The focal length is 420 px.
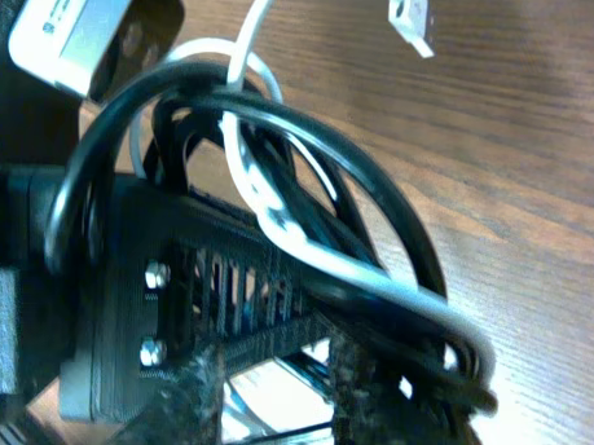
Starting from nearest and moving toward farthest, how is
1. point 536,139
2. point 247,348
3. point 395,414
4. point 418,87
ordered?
point 395,414 < point 247,348 < point 536,139 < point 418,87

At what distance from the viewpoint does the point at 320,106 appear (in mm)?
320

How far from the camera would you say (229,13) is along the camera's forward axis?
36.2 centimetres

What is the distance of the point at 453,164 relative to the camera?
0.28 metres

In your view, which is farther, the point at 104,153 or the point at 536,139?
the point at 536,139

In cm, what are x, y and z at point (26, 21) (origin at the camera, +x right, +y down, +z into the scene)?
(-6.9, -5.1, 10.1)

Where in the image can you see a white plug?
(413,20)

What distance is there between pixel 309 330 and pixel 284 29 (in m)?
0.28

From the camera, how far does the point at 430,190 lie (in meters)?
0.28

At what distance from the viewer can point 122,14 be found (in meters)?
0.10

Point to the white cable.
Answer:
[262,184]

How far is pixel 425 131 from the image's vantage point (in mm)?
283

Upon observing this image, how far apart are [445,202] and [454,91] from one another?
2.80 inches

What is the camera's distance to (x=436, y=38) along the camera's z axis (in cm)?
28.0

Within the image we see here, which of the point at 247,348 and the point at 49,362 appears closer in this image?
the point at 49,362

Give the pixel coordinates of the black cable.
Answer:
(392,195)

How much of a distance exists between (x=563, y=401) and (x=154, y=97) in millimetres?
269

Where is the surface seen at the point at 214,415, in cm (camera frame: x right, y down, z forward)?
(-1.5, 3.5, 7.5)

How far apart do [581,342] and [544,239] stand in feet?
0.19

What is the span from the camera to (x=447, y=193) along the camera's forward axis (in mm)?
276
